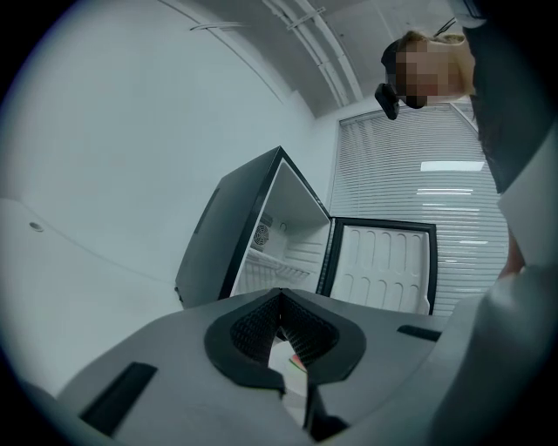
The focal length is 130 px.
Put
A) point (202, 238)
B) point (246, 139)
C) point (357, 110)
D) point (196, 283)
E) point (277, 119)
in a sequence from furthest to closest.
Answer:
point (357, 110) → point (277, 119) → point (246, 139) → point (202, 238) → point (196, 283)

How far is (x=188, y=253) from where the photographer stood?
1.295 feet

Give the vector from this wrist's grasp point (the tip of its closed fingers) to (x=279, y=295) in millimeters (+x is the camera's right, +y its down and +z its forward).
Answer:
(-7, 4, -13)

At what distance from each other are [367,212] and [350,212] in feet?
0.29

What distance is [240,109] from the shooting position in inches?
23.59

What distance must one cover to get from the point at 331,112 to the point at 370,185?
3.835 ft

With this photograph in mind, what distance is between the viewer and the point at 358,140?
32.10 inches

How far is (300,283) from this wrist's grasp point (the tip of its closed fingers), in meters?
0.46

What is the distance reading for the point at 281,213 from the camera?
1.903ft

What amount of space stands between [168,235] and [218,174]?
0.32m

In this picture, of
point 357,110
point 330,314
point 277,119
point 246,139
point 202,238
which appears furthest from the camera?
point 357,110

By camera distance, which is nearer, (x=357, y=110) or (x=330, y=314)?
(x=330, y=314)

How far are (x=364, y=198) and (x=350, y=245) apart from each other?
322mm

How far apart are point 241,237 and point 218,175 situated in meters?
0.43

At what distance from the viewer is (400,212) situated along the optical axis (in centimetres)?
48.7

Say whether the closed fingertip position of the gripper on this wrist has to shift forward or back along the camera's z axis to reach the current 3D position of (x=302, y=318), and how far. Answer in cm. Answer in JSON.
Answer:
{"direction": "back", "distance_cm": 3.6}

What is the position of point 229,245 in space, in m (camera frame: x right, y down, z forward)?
(-0.094, 0.042, 0.245)

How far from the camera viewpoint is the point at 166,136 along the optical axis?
0.37 meters

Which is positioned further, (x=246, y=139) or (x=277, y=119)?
(x=277, y=119)

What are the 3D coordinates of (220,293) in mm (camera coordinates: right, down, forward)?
(-100, 122, 201)

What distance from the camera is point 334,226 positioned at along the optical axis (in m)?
0.55

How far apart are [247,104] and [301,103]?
32.29 inches

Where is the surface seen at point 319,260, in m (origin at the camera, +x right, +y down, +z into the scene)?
(0.170, 0.151, 0.519)

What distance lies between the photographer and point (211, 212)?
1.331 ft

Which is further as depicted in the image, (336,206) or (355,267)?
(336,206)

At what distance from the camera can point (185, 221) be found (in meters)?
0.44

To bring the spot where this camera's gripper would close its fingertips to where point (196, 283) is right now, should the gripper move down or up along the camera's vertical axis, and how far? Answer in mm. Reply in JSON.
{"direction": "down", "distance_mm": 90}
